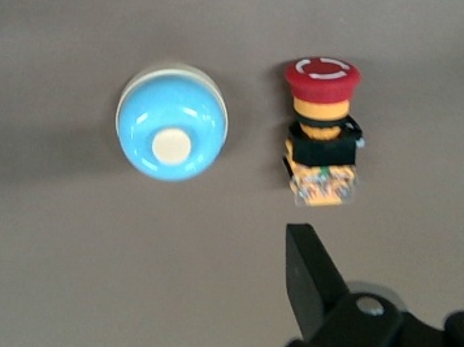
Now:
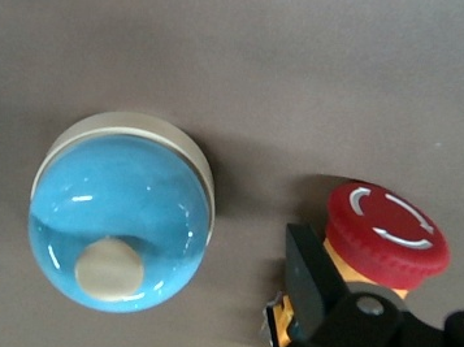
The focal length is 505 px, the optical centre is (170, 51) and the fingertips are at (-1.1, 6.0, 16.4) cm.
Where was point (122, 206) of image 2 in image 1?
[167, 111]
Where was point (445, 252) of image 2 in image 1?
[358, 75]
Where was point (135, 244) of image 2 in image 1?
[181, 129]
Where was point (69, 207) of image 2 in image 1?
[138, 122]
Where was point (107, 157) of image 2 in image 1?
[151, 90]
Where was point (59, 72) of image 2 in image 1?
[108, 55]
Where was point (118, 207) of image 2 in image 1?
[165, 113]
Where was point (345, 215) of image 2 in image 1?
[296, 76]
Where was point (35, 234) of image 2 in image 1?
[124, 144]
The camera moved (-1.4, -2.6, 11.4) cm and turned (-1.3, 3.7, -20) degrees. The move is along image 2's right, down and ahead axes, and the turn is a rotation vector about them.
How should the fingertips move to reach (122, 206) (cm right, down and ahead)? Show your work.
Match in image 1: (167, 111)
Lens distortion: small
Corrected for the turn = (167, 111) rotated by (1.3, -3.7, 20) degrees = (117, 90)
Shift in y = 90 - 206 = -116 px
Pixels from centre = 90 - 51 = 39 px
Depth = (focal length · move down - pixels from centre · move ahead) / shift = (505 · (-2.6) - 39 · 11.4) / (-116) = (-1313 - 444.6) / (-116) = -1757.6 / (-116) = 15.2 cm
Right of the camera = (x - centre x) · depth / focal length = (122 - 170) · 15.2 / 505 = -1.4 cm
Down from the camera = (y - centre y) · depth / focal length = (206 - 51) · 15.2 / 505 = 4.7 cm
Offset = (right, down, depth) - fingertips = (-1.4, 4.7, 15.2) - (-1.1, 6.0, 16.4) = (-0.3, -1.3, -1.2) cm
Between the fingers? maybe
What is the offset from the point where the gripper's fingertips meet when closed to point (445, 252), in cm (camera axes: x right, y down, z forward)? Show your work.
Match in image 1: (358, 75)
Lens distortion: small
Corrected for the turn = (358, 75) rotated by (1.3, -3.7, 20) degrees = (305, 119)
Shift in x = 305 - 445 = -140 px
Pixels from centre = 305 - 170 = 135 px
Depth = (focal length · move right - pixels from centre · move ahead) / shift = (505 · (-1.4) - 135 · 11.4) / (-140) = (-707 - 1539) / (-140) = -2246 / (-140) = 16.0 cm
Right of the camera ≈ 8.8 cm
Down from the camera ≈ 6.5 cm
Offset = (right, down, depth) - fingertips = (8.8, 6.5, 16.0) - (-1.1, 6.0, 16.4) = (9.9, 0.5, -0.4) cm
Between the fingers? no
